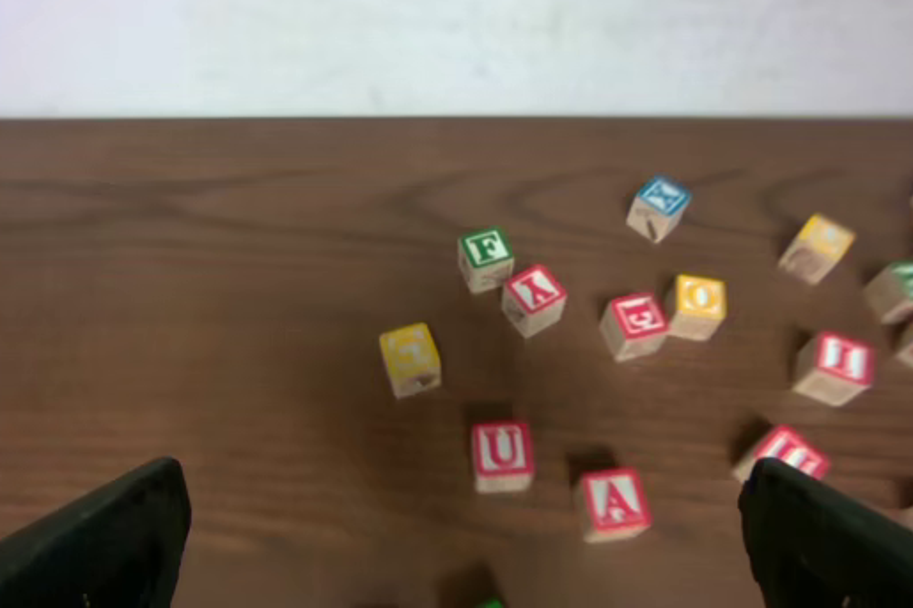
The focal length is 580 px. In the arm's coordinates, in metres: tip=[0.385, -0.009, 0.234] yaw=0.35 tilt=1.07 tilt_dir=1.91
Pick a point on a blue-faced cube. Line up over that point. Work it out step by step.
Blue-faced cube: at (662, 199)
Going straight down, the gripper lands: below the image
Offset right in the image ≈ 0.150 m
Offset up in the image ≈ 0.267 m
Image right, in the arm's axes = (cos(yaw), sin(yaw)) = (cos(0.35), sin(0.35)) = (0.939, 0.343)
Image up, in the arm's axes = (-sin(yaw), cos(yaw)) = (-0.343, 0.939)
Move = offset right × image right + offset up × image up = 0.150 × (0.939, 0.343) + 0.267 × (-0.343, 0.939) = (0.049, 0.302) m
Target = tip + move = (0.385, -0.009) + (0.049, 0.302) = (0.434, 0.293) m
Length of the move = √(0.049² + 0.302²) = 0.306 m
Lined up before the move (within 0.02 m)? 0.306 ≥ 0.02, so no
